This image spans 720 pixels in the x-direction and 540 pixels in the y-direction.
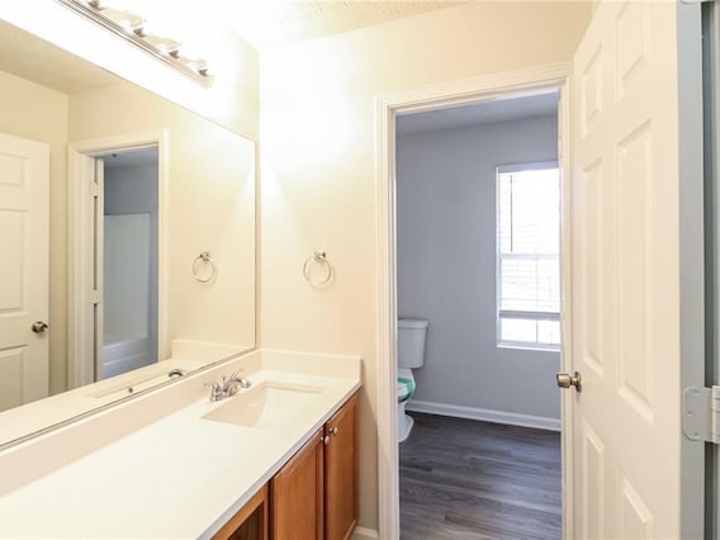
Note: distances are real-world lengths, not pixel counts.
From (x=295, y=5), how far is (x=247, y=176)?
2.57 feet

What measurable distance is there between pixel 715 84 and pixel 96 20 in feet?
5.14

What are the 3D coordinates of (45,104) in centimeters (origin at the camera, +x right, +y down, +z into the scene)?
(-91, -47, 105)

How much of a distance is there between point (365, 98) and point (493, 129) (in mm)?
1914

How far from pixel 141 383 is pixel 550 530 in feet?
6.77

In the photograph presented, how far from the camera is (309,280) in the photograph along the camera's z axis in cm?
190

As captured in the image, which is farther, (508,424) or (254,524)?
(508,424)

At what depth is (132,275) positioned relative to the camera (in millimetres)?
1367

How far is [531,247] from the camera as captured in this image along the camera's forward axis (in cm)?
335

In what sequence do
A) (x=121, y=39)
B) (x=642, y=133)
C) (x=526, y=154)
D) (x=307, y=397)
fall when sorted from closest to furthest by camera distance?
(x=642, y=133)
(x=121, y=39)
(x=307, y=397)
(x=526, y=154)

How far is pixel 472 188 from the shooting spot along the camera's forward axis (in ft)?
11.1

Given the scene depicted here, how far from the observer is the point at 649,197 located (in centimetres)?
83

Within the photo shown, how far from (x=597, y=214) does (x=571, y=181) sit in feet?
1.27

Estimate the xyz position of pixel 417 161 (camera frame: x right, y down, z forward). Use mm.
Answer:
(526, -1002, 3553)

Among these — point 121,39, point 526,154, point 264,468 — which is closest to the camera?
point 264,468

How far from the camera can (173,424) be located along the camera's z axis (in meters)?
1.32

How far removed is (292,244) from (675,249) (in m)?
1.52

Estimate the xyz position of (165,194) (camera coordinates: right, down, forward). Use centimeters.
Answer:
(-78, -30, 149)

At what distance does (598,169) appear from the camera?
1153 millimetres

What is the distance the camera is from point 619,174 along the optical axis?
0.99m

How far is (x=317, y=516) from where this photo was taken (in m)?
1.38

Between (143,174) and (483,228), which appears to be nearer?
(143,174)

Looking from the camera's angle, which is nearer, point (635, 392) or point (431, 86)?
point (635, 392)
